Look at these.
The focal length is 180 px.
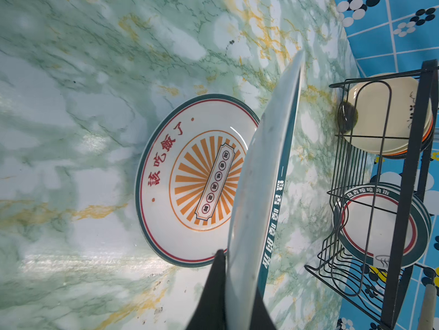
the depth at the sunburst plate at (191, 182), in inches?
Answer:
8.0 inches
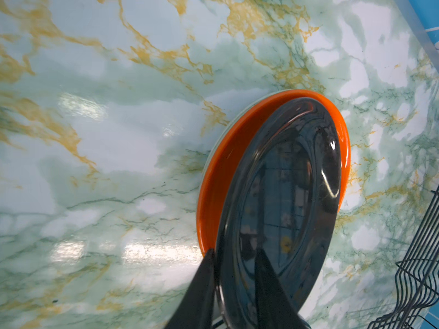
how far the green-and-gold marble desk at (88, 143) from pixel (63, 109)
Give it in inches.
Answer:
0.8 inches
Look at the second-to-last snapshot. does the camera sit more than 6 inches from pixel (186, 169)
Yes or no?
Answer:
yes
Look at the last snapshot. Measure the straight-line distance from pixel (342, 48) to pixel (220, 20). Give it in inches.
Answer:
4.7 inches
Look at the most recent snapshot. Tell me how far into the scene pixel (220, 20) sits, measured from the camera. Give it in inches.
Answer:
4.5 inches
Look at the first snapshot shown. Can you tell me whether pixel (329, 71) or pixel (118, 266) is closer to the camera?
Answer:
pixel (118, 266)
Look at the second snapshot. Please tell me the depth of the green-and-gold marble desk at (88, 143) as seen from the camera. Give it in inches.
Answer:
4.4 inches
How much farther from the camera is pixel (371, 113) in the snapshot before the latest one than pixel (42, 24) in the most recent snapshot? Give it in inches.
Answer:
11.5 inches
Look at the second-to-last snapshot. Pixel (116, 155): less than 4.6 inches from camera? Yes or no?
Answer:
no
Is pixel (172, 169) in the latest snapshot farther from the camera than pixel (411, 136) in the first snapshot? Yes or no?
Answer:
no
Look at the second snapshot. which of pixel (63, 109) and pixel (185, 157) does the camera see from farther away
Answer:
pixel (185, 157)
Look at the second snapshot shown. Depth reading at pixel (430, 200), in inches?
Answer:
13.1 inches
